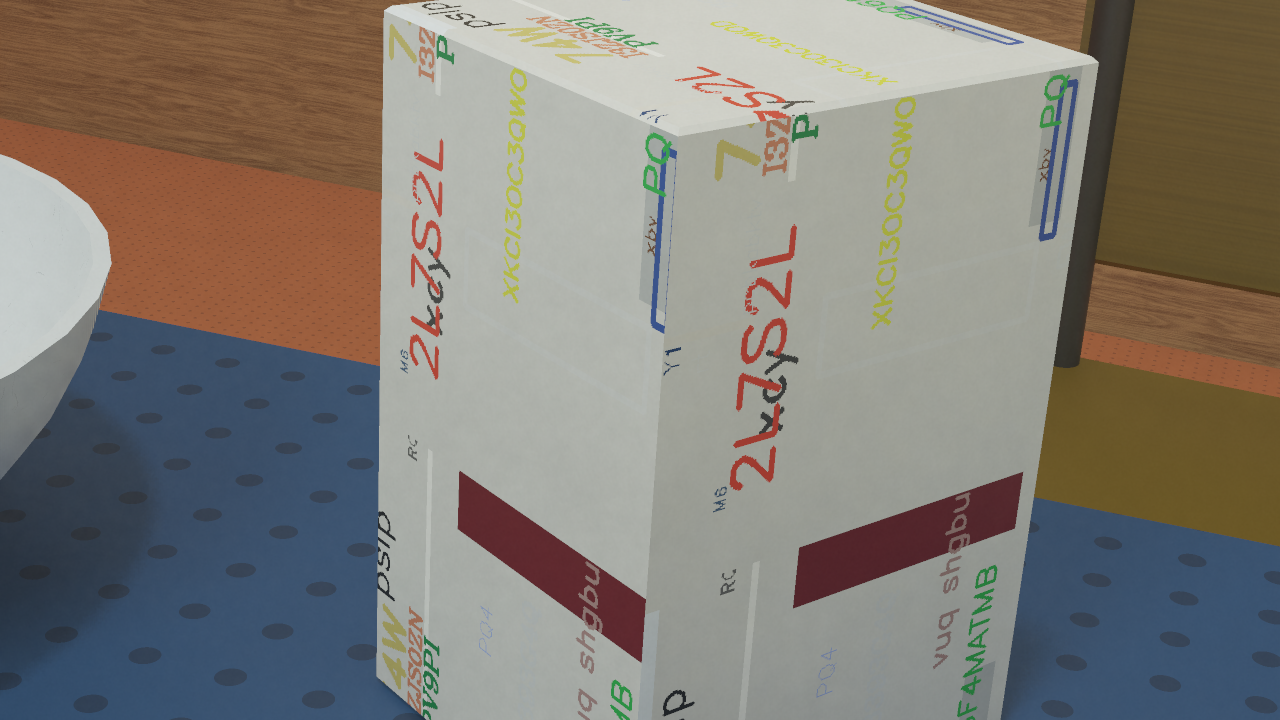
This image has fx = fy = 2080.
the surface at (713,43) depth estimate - 0.29 m
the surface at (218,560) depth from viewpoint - 0.37 m
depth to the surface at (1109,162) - 1.53 m
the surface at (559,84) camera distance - 0.26 m
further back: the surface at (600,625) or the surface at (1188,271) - The surface at (1188,271)
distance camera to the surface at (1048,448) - 1.45 m
